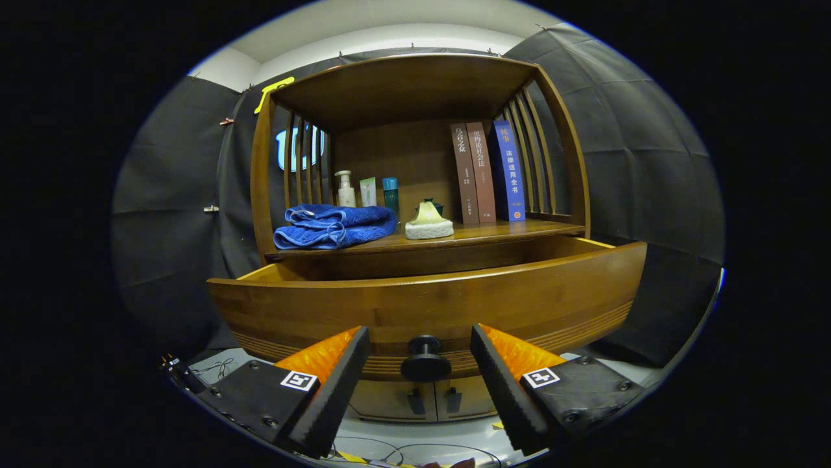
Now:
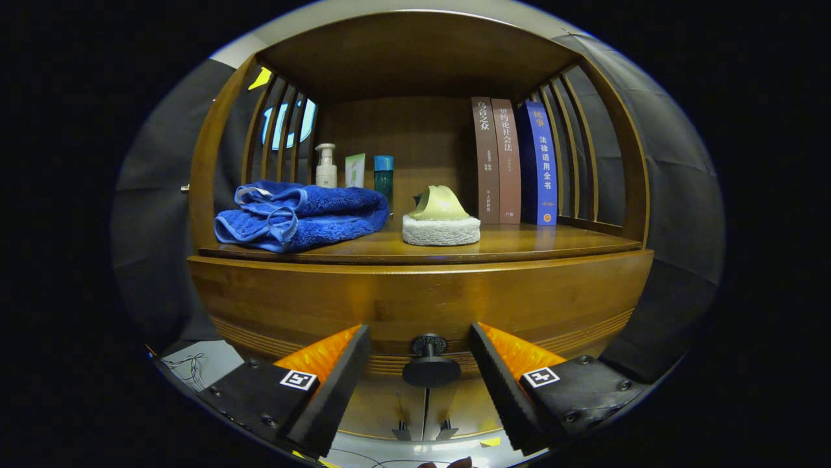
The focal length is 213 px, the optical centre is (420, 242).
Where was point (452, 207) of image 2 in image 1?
[434, 215]
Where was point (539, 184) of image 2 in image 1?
[508, 189]
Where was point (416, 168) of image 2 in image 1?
[415, 184]
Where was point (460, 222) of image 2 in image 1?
[438, 224]
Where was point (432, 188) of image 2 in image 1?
[421, 204]
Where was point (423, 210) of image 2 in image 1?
[416, 219]
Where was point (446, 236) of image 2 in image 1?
[429, 233]
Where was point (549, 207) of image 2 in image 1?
[518, 206]
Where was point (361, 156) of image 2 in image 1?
[372, 179]
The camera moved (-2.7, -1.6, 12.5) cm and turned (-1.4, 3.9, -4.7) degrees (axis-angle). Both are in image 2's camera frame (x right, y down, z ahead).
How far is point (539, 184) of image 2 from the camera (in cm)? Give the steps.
In image 1: (508, 189)
Lens distortion: too large to triangulate
Estimated depth ~ 29.8 cm
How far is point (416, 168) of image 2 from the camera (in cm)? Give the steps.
In image 1: (415, 184)
Lens distortion: too large to triangulate
Estimated depth ~ 45.9 cm
